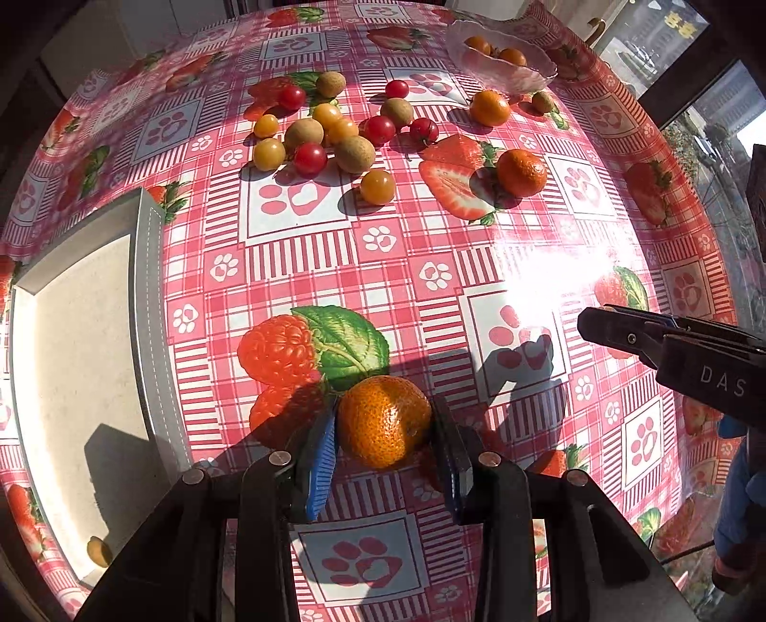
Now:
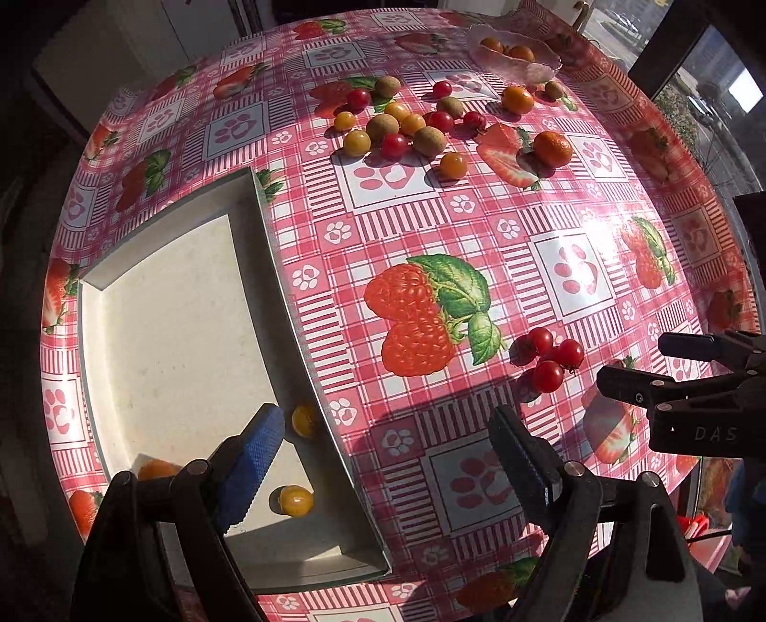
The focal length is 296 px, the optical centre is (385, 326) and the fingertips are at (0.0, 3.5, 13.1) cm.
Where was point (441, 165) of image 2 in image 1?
[360, 186]
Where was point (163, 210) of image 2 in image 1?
[87, 217]
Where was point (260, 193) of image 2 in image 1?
[147, 217]
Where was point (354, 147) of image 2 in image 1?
[261, 160]
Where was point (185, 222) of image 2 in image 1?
[101, 235]
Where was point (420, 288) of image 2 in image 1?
[300, 348]
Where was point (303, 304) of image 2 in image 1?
[179, 349]
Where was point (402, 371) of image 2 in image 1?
[269, 442]
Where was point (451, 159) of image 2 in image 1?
[371, 179]
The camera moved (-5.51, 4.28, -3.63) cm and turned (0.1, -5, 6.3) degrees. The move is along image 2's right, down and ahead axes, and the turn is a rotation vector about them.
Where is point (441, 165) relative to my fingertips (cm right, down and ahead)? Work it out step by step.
In image 1: (360, 186)
Lens distortion: too large to triangulate
Depth by eye ≈ 20.9 cm
Right of the camera ≈ 4.5 cm
Down from the camera ≈ -12.9 cm
From the fingertips = (right, down, depth) - fingertips = (4.5, -12.9, 20.9) - (0.0, 3.5, 13.1) = (4.5, -16.4, 7.8) cm
Between the fingers? no
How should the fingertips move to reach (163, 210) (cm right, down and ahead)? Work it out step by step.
In image 1: (87, 217)
Lens distortion: too large to triangulate
Depth by eye ≈ 17.5 cm
Right of the camera ≈ -18.0 cm
Down from the camera ≈ -9.4 cm
From the fingertips = (right, down, depth) - fingertips = (-18.0, -9.4, 17.5) - (0.0, 3.5, 13.1) = (-18.0, -12.9, 4.4) cm
Between the fingers? no
